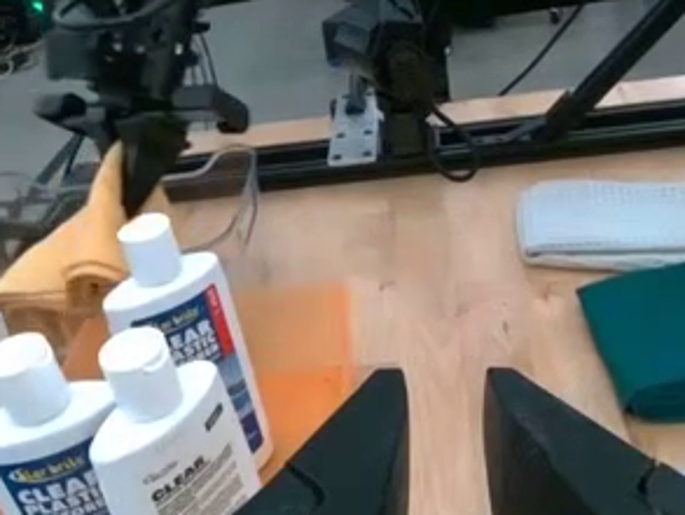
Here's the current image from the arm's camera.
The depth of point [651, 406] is 44.4 cm.
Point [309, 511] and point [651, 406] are 42.8 cm apart.
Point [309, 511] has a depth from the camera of 6.5 cm.
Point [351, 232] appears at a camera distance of 68.7 cm.
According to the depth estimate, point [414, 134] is 76.0 cm from the camera.
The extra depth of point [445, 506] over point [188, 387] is 11.0 cm.
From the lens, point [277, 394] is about 52.2 cm away.
